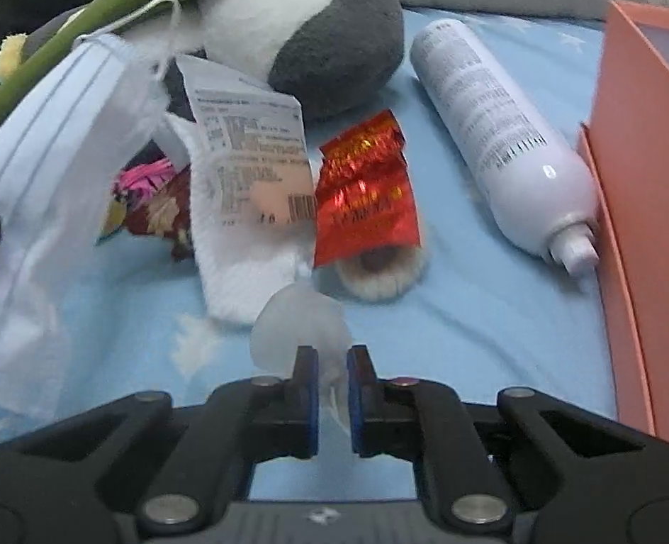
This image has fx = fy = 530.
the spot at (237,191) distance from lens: 25 centimetres.
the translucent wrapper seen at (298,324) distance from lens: 16 centimetres.
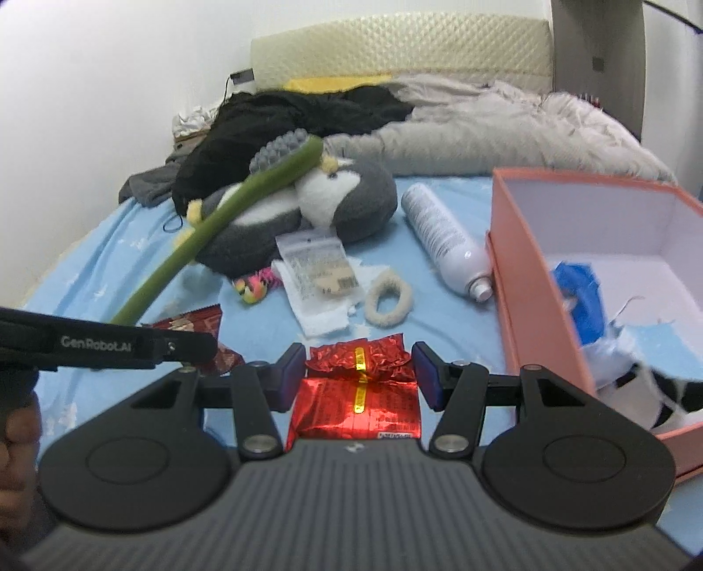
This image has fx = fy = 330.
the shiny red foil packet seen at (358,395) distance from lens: 12 centimetres.
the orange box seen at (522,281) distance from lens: 23 centimetres.
